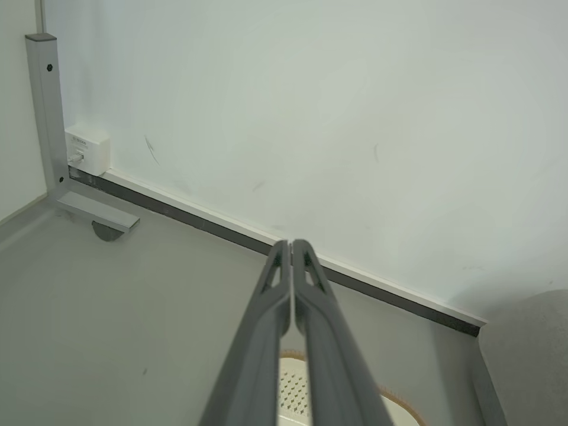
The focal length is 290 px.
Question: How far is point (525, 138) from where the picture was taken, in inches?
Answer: 21.1 in from the camera.

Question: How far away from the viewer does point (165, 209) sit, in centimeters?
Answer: Estimated at 76.5 cm.

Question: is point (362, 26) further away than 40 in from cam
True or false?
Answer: false

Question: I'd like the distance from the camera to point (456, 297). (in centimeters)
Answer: Approximately 76.6 cm.

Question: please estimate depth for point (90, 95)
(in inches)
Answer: About 25.2 in from the camera.

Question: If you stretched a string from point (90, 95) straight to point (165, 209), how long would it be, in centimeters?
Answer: Looks like 30.4 cm.

